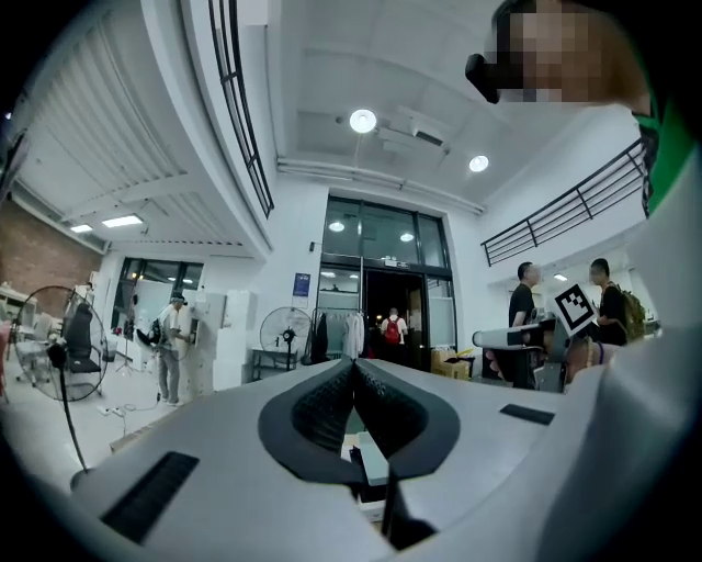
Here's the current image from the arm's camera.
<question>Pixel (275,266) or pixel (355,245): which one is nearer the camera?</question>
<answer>Pretty sure it's pixel (275,266).</answer>
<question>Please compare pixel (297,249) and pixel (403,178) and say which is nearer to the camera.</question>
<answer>The closer one is pixel (297,249).</answer>
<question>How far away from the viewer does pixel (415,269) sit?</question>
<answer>Maybe 424 centimeters.</answer>
